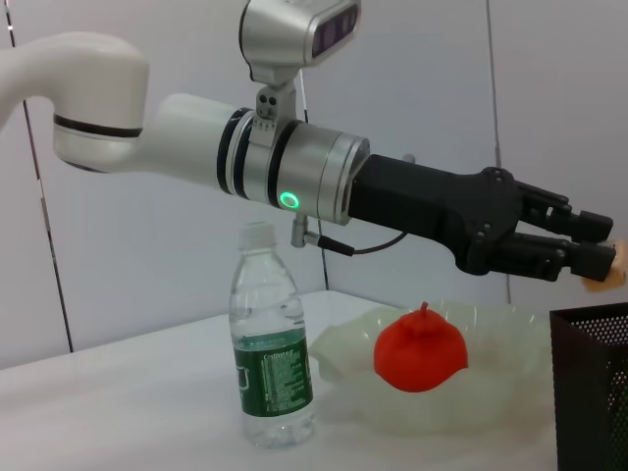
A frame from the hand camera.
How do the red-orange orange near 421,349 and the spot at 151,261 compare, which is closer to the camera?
red-orange orange near 421,349

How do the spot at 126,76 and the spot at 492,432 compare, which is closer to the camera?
spot at 126,76

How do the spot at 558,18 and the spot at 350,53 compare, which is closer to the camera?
spot at 558,18

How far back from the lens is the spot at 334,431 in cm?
48.9

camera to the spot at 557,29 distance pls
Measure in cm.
53.8

